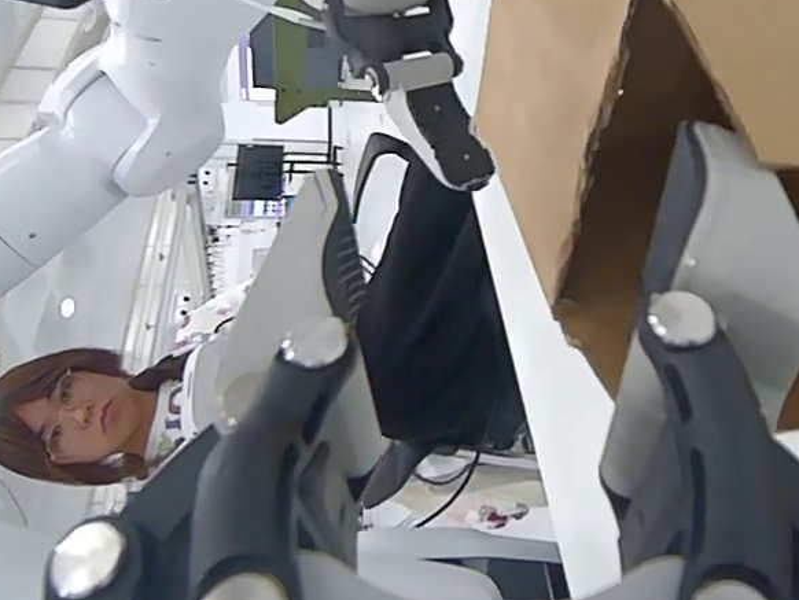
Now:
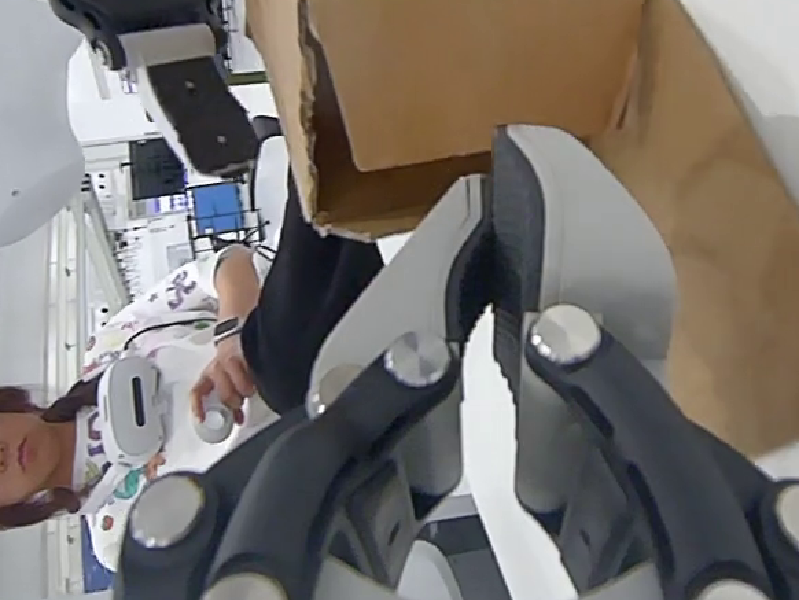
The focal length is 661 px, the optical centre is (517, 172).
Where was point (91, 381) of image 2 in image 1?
[179, 356]
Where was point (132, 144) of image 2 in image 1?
[241, 147]
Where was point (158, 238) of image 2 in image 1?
[247, 239]
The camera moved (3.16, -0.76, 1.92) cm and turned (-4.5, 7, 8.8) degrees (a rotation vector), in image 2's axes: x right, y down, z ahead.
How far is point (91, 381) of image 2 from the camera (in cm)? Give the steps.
Match in image 1: (179, 356)
Lens distortion: too large to triangulate
Estimated depth ~ 98.3 cm
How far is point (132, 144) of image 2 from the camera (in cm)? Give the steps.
Match in image 1: (241, 147)
Lens distortion: small
With the camera's turn undone = (241, 147) rotated by (4.5, -7, -8.8) degrees = (135, 144)
Shift in x = 135 - 132 = 3 px, too small to triangulate
Estimated depth ~ 549.7 cm
